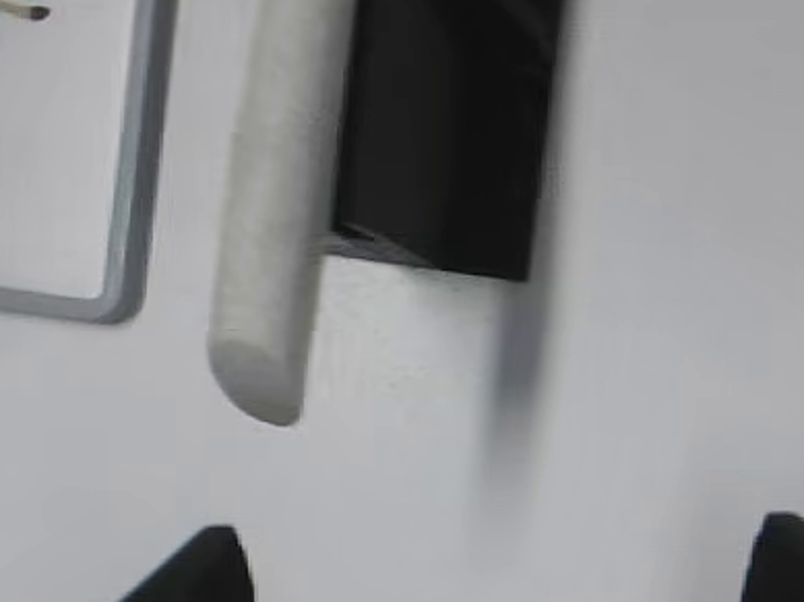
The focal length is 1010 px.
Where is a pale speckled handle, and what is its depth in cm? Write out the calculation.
Pixel: (288, 131)
Edge pixels: (231, 168), (331, 181)
Size in pixels = sqrt((331 - 231)^2 + (181 - 168)^2) = 101 px
Real size ≈ 2.1 cm
Distance = focal length * real size / size in pixels = 1010 * 2.1 / 101 = 21.0 cm
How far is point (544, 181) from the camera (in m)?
0.35
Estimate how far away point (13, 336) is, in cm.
37.1
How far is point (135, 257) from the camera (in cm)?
36.3
